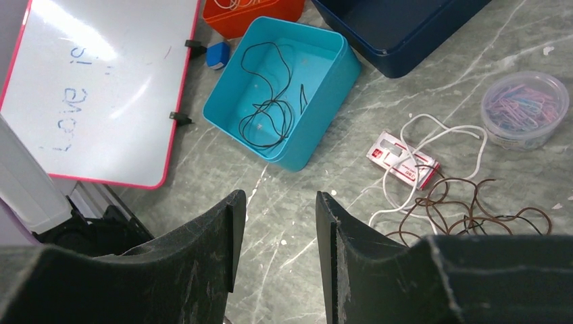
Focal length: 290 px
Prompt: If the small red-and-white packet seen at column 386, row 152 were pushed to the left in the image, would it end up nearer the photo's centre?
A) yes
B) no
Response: A

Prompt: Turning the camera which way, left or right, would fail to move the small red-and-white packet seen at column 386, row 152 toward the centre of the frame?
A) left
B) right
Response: A

